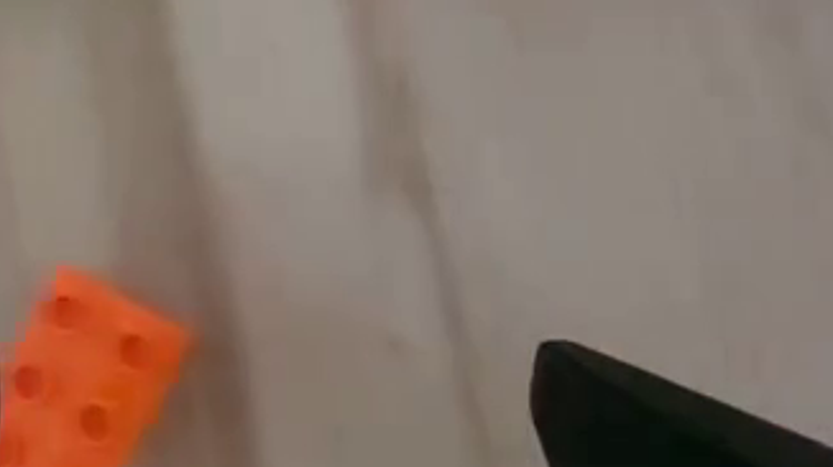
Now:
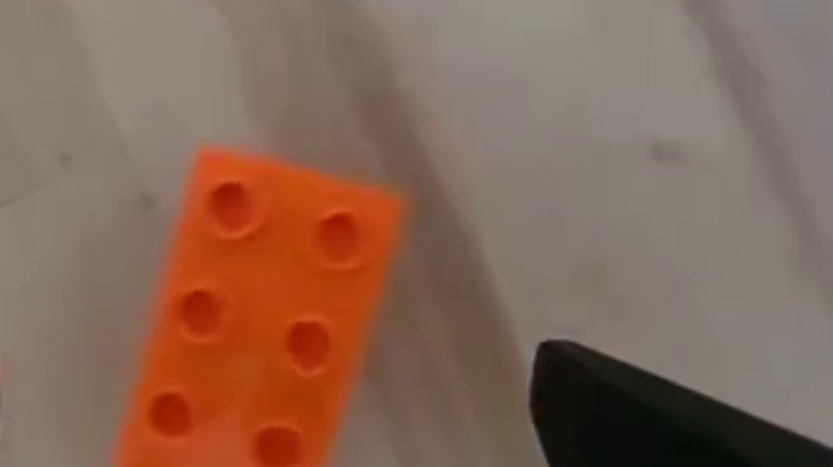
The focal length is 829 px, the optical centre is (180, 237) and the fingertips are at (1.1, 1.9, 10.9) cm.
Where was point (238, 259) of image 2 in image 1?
[62, 349]
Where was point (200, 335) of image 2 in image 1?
[24, 398]
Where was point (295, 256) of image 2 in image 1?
[100, 356]
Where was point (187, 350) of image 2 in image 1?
[15, 407]
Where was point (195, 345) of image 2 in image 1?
[20, 404]
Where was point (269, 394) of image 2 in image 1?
[60, 451]
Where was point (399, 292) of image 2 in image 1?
[187, 403]
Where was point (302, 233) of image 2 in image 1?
[108, 342]
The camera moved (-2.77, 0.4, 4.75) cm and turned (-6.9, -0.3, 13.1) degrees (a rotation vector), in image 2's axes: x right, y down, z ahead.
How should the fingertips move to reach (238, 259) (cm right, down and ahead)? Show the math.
Same point in image 1: (62, 349)
Lens distortion: small
Without the rotation = (62, 349) rotated by (6.9, 0.3, -13.1) degrees = (84, 272)
Shift in x = 84 - 238 = -154 px
Pixels from centre = 84 - 180 = -96 px
Depth = (focal length · move right - pixels from centre · move ahead) / shift = (829 · (-2.77) - (-96) · 4.75) / (-154) = (-2296.33 - (-456)) / (-154) = -1840.33 / (-154) = 12.0 cm
Right of the camera = (x - centre x) · depth / focal length = (238 - 180) · 12.0 / 829 = 0.8 cm
Down from the camera = (y - centre y) · depth / focal length = (259 - 237) · 12.0 / 829 = 0.3 cm
Offset = (right, down, depth) - fingertips = (0.8, 0.3, 12.0) - (1.1, 1.9, 10.9) = (-0.3, -1.6, 1.1) cm
Between the fingers? maybe
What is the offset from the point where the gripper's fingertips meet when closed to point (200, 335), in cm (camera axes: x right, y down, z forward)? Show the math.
Same point in image 1: (24, 398)
Lens distortion: small
Without the rotation = (24, 398) rotated by (6.9, 0.3, -13.1) degrees = (60, 327)
Shift in x = 60 - 200 = -140 px
Pixels from centre = 60 - 180 = -120 px
Depth = (focal length · move right - pixels from centre · move ahead) / shift = (829 · (-2.77) - (-120) · 4.75) / (-140) = (-2296.33 - (-570)) / (-140) = -1726.33 / (-140) = 12.3 cm
Right of the camera = (x - centre x) · depth / focal length = (200 - 180) · 12.3 / 829 = 0.3 cm
Down from the camera = (y - centre y) · depth / focal length = (335 - 237) · 12.3 / 829 = 1.5 cm
Offset = (right, down, depth) - fingertips = (0.3, 1.5, 12.3) - (1.1, 1.9, 10.9) = (-0.8, -0.4, 1.4) cm
Between the fingers? no
